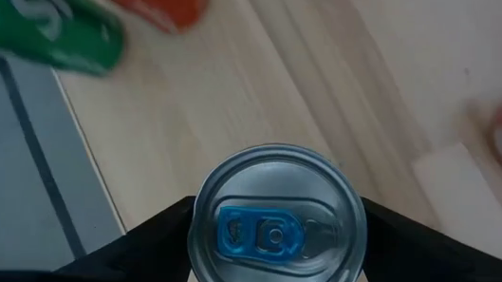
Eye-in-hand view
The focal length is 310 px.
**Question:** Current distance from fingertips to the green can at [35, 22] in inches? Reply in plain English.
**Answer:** Straight-line range from the fingertips to the green can at [35, 22]: 7.8 inches.

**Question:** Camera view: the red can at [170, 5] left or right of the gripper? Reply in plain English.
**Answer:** Horizontally, the red can at [170, 5] is offset from the gripper to the left.

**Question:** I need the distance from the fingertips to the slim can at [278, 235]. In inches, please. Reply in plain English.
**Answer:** The distance from the fingertips to the slim can at [278, 235] is 0.9 inches.

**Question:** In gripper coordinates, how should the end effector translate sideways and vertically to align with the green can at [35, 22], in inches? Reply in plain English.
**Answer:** To center the green can at [35, 22] on the tool axis, the gripper moves 5.7 inches to the left and 2.8 inches up.

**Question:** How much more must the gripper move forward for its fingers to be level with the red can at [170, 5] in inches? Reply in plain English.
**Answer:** Projected onto the approach axis, the distance from the fingertips to the red can at [170, 5] comes to 5.7 inches.

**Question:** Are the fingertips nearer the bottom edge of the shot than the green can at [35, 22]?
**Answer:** Yes.

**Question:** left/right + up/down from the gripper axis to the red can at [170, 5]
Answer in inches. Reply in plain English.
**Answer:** In the gripper's own frame, pointing the fingers straight at the red can at [170, 5] calls for a shift of 2.6 inches to the left and 3.3 inches up.

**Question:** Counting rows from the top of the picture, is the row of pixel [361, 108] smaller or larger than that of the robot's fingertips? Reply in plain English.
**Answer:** The row number is smaller for pixel [361, 108].

